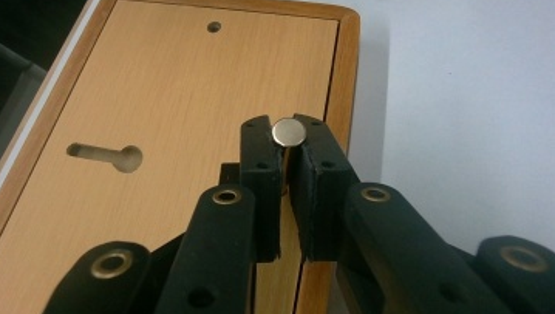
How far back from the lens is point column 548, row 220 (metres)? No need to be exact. 0.10 metres
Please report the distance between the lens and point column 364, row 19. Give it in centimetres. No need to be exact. 17 centimetres
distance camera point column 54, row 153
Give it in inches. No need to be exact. 5 inches
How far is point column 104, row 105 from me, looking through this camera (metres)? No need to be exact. 0.13 metres
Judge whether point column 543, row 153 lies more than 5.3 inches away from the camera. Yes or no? no
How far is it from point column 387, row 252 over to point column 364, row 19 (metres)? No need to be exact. 0.14 metres
